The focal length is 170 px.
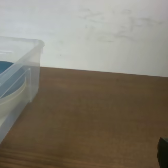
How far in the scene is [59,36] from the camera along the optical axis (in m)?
0.572

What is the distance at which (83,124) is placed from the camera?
36.5 cm

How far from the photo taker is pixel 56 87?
19.60 inches

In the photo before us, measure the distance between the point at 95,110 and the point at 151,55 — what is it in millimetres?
320

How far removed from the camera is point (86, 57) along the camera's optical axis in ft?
1.990

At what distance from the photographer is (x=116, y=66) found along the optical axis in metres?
0.622

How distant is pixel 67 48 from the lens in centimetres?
59.2

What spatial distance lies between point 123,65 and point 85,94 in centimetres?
21.8

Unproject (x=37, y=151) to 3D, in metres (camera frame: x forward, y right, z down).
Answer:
(0.290, -0.083, 0.120)

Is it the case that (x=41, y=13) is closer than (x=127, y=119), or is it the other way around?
(x=127, y=119)

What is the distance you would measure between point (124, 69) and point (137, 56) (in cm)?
6.1

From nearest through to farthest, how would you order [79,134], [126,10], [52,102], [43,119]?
1. [79,134]
2. [43,119]
3. [52,102]
4. [126,10]

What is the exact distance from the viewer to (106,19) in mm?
545

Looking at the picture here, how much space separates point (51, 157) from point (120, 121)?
0.177 m

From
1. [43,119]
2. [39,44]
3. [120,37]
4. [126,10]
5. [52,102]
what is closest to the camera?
[43,119]

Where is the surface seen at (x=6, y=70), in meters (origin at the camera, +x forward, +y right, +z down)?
(0.252, -0.122, -0.021)

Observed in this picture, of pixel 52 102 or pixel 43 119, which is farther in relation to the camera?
pixel 52 102

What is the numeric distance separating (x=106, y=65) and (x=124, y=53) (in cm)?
7.5

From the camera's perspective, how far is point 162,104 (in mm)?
469

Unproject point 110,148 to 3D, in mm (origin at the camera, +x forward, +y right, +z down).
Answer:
(315, 49, 120)

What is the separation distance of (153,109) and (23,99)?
325 millimetres

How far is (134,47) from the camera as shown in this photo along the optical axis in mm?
587

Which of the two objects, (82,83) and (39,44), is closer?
(39,44)
